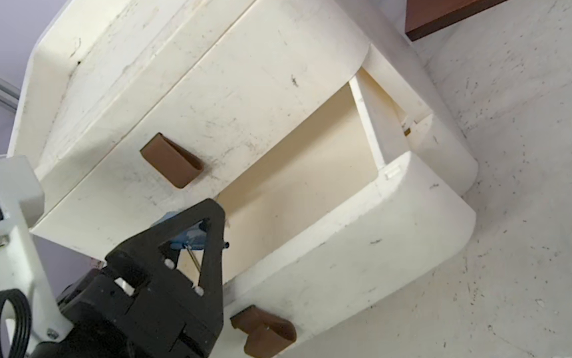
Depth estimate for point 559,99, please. about 33.4 centimetres
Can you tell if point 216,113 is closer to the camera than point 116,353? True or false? false
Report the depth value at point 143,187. about 31.1 centimetres
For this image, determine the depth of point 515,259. about 31.1 centimetres
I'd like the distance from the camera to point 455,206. about 25.0 centimetres
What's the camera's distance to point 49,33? about 41.9 centimetres
